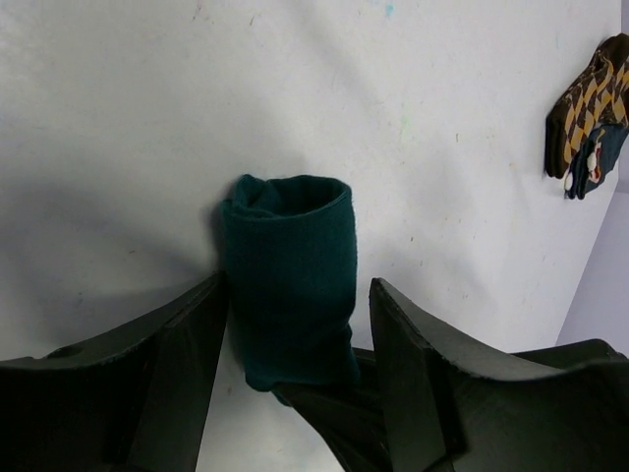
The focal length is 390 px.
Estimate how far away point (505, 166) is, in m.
0.326
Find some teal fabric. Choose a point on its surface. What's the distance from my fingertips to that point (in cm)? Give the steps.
Where the fingertips would meet: at (297, 284), depth ≈ 14.9 cm
Teal fabric: at (289, 226), depth ≈ 12.4 cm
Forward = object depth − fingertip depth = 12.4 − 14.9 = -2.5 cm
Right of the fingertips ≈ -0.2 cm
Down from the fingertips ≈ -2.1 cm
Total distance = √(forward² + right² + down²) = √((-2.5)² + (-0.2)² + (-2.1)²) = 3.3 cm
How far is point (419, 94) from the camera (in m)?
0.214
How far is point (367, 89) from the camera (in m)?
0.184
